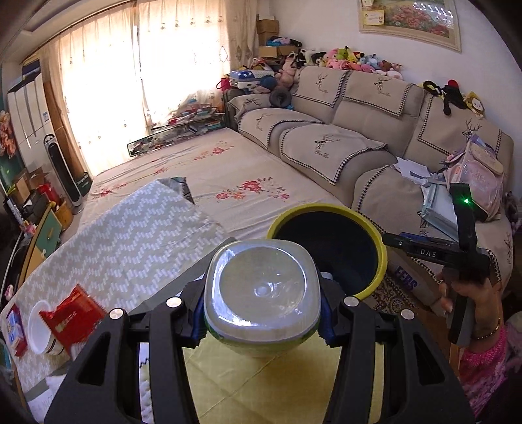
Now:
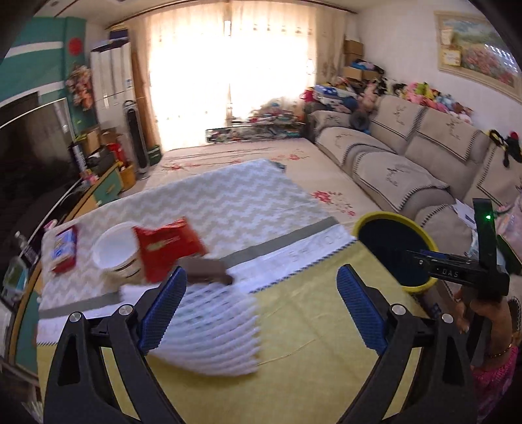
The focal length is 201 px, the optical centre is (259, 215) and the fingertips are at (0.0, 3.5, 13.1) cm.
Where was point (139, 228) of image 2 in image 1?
[45, 311]
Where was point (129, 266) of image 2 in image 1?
[54, 346]
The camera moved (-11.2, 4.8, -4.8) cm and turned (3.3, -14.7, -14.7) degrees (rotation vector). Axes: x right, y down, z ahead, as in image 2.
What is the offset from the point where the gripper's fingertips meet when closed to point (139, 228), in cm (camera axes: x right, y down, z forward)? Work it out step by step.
Match in image 1: (45, 311)
Lens distortion: too large to triangulate
Depth: about 23.2 cm
Right of the camera: about -15.8 cm
Down from the camera: about 1.8 cm
From the fingertips = (right, down, depth) - fingertips = (-15.8, 1.8, 23.2) - (0.0, 3.5, 13.1) = (-15.8, -1.7, 10.1) cm
Between the fingers? no
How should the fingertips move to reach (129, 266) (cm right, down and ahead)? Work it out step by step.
Match in image 1: (54, 346)
Lens distortion: too large to triangulate
Depth: about 23.0 cm
Right of the camera: about -18.0 cm
Down from the camera: about 7.2 cm
From the fingertips = (right, down, depth) - fingertips = (-18.0, 7.2, 23.0) - (0.0, 3.5, 13.1) = (-18.0, 3.7, 9.9) cm
Between the fingers? no
